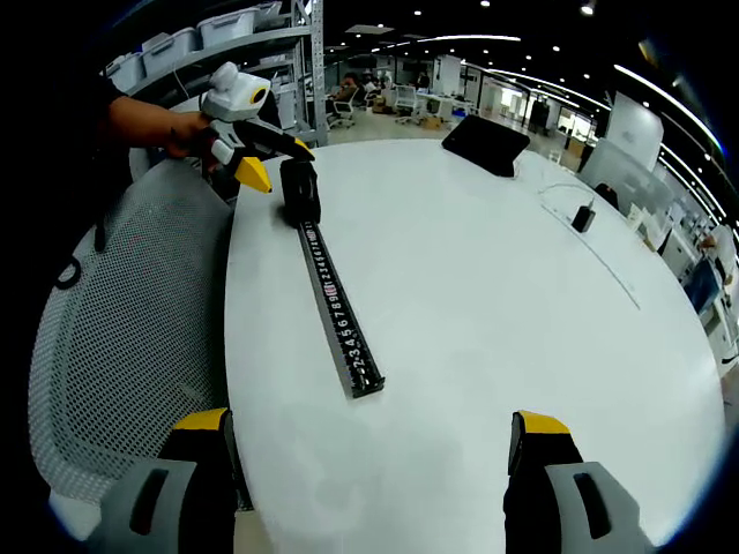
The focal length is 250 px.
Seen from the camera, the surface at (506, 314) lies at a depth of 0.222 meters.
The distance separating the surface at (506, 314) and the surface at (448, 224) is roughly 0.154 meters.
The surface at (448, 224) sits 0.317 meters from the camera.
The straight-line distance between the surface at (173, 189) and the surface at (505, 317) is 0.441 meters.
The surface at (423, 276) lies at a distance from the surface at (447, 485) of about 0.198 meters.
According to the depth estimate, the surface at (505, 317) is 0.220 meters from the camera.
